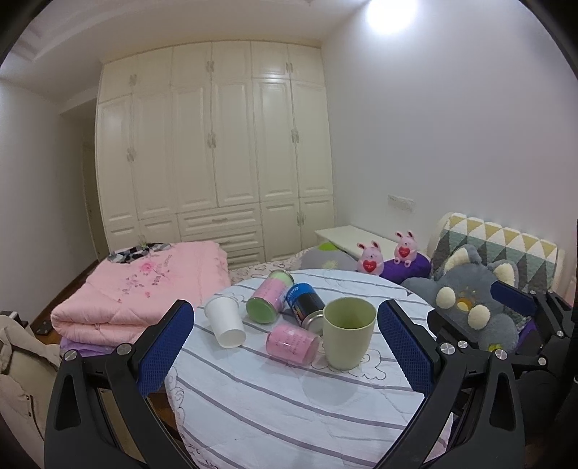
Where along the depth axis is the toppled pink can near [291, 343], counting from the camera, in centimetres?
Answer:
30.9 cm
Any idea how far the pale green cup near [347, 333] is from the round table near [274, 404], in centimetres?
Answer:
14.3 cm
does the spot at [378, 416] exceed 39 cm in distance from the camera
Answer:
no
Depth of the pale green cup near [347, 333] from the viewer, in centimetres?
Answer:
26.0 cm
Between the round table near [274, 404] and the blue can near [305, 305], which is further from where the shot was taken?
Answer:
the blue can
